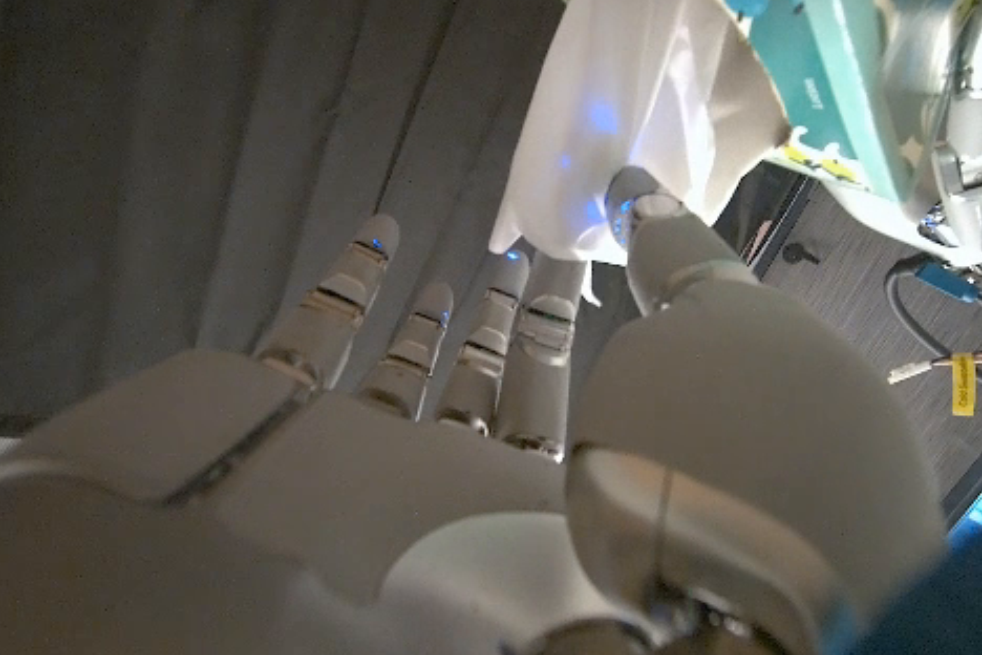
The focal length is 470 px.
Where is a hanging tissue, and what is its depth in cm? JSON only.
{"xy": [636, 87], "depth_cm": 11.5}
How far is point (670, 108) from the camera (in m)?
0.117
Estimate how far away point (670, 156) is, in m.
0.122
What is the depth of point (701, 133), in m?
0.121
